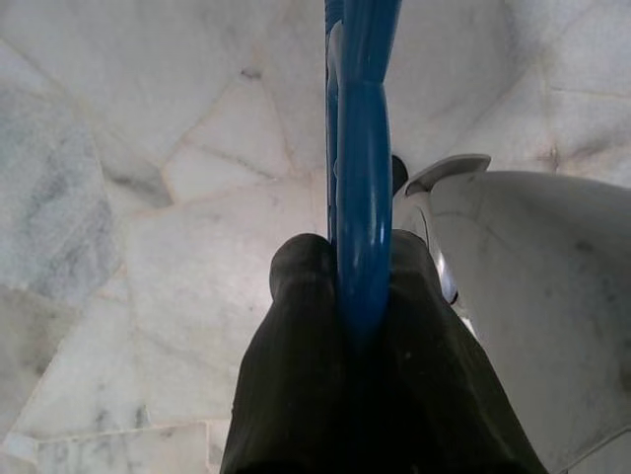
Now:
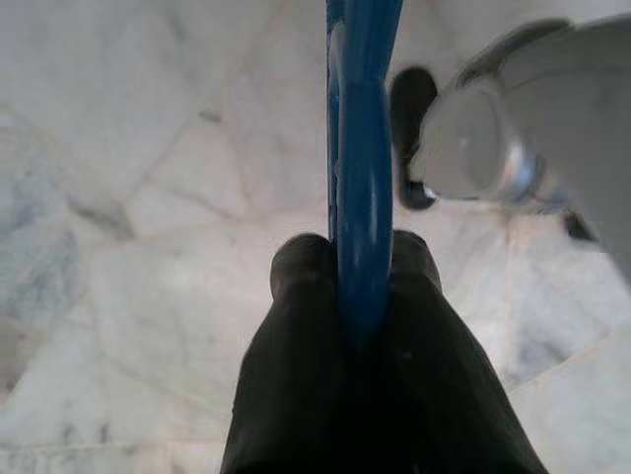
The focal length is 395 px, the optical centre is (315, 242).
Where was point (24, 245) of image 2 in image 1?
[56, 218]
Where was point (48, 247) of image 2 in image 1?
[82, 218]
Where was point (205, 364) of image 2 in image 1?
[246, 335]
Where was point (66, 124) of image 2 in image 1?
[102, 89]
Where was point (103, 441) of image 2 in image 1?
[138, 425]
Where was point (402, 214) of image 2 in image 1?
hidden
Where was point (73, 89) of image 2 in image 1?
[110, 51]
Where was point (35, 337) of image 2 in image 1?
[67, 315]
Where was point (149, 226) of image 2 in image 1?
[187, 191]
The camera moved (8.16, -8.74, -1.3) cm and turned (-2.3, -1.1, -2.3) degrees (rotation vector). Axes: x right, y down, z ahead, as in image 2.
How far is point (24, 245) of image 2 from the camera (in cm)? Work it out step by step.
Match in image 1: (56, 218)
Lens distortion: small
With the camera's turn undone = (56, 218) rotated by (2.3, 1.1, 2.3) degrees = (67, 192)
Parallax in y = 192 - 245 = -53 px
Pixels from centre = 192 - 242 = -50 px
Depth = (focal length * move down - pixels from centre * move ahead) / parallax = (395 * (-8.74) - (-50) * (-1.3)) / (-53) = (-3452.3 - 65) / (-53) = -3517.3 / (-53) = 66.4 cm
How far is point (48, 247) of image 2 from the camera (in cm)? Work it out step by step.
Match in image 1: (82, 218)
Lens distortion: small
With the camera's turn undone = (82, 218) rotated by (2.3, 1.1, 2.3) degrees = (93, 193)
Parallax in y = 193 - 247 = -54 px
Pixels from centre = 193 - 242 = -49 px
Depth = (focal length * move down - pixels from centre * move ahead) / parallax = (395 * (-8.74) - (-49) * (-1.3)) / (-54) = (-3452.3 - 63.7) / (-54) = -3516 / (-54) = 65.1 cm
